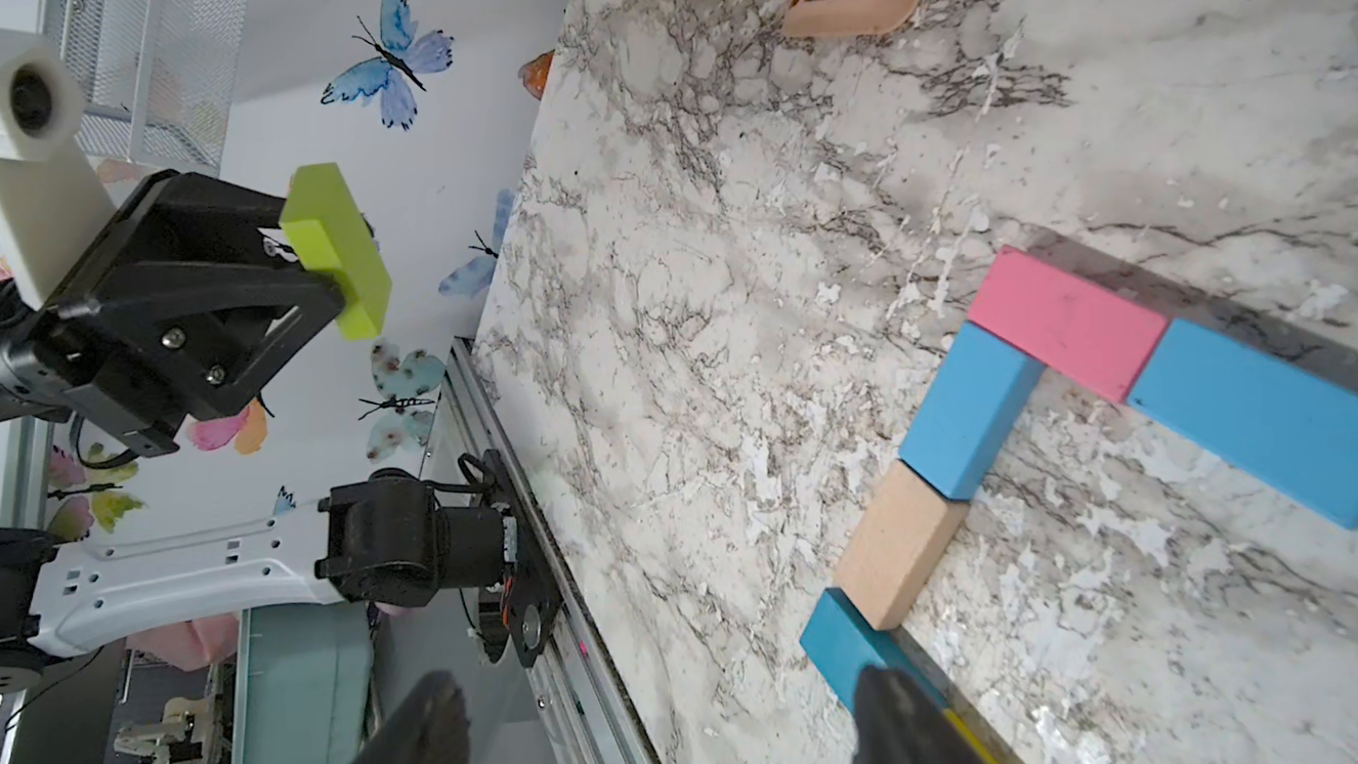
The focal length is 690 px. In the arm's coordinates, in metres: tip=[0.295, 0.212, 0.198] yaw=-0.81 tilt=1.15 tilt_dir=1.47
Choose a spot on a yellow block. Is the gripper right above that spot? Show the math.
Yellow block: at (327, 231)
Spot straight below the gripper: (1199, 635)
Offset right in the picture ≈ -0.144 m
Offset up in the picture ≈ 0.114 m
Picture right, in the arm's axes = (cos(yaw), sin(yaw)) = (cos(-0.81), sin(-0.81)) = (0.689, -0.724)
Picture up, in the arm's axes = (-sin(yaw), cos(yaw)) = (0.724, 0.689)
Move = offset right × picture right + offset up × picture up = -0.144 × (0.689, -0.724) + 0.114 × (0.724, 0.689) = (-0.017, 0.183) m
New position = tip + move = (0.295, 0.212) + (-0.017, 0.183) = (0.278, 0.395) m
Length of the move = √((-0.017)² + 0.183²) = 0.184 m
Lined up (within 0.02 m)? 0.184 ≥ 0.02, so no
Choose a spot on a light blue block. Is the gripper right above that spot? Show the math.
Light blue block: at (839, 641)
Spot straight below the gripper: (1199, 635)
Offset right in the picture ≈ -0.124 m
Offset up in the picture ≈ -0.012 m
Picture right, in the arm's axes = (cos(yaw), sin(yaw)) = (cos(-0.81), sin(-0.81)) = (0.689, -0.724)
Picture up, in the arm's axes = (-sin(yaw), cos(yaw)) = (0.724, 0.689)
Move = offset right × picture right + offset up × picture up = -0.124 × (0.689, -0.724) + (-0.012) × (0.724, 0.689) = (-0.094, 0.082) m
New position = tip + move = (0.295, 0.212) + (-0.094, 0.082) = (0.201, 0.294) m
Length of the move = √((-0.094)² + 0.082²) = 0.125 m
Lined up (within 0.02 m)? 0.125 ≥ 0.02, so no
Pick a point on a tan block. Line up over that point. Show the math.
Tan block: at (907, 525)
Spot straight below the gripper: (1199, 635)
Offset right in the picture ≈ -0.085 m
Offset up in the picture ≈ 0.031 m
Picture right, in the arm's axes = (cos(yaw), sin(yaw)) = (cos(-0.81), sin(-0.81)) = (0.689, -0.724)
Picture up, in the arm's axes = (-sin(yaw), cos(yaw)) = (0.724, 0.689)
Move = offset right × picture right + offset up × picture up = -0.085 × (0.689, -0.724) + 0.031 × (0.724, 0.689) = (-0.036, 0.083) m
New position = tip + move = (0.295, 0.212) + (-0.036, 0.083) = (0.259, 0.295) m
Length of the move = √((-0.036)² + 0.083²) = 0.090 m
Already lined up (within 0.02 m)? 0.090 ≥ 0.02, so no
